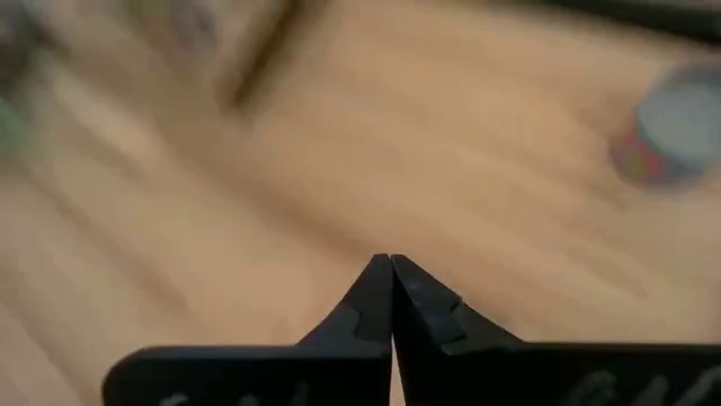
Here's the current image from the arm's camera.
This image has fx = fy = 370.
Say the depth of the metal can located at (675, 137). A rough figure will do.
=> 9 in.
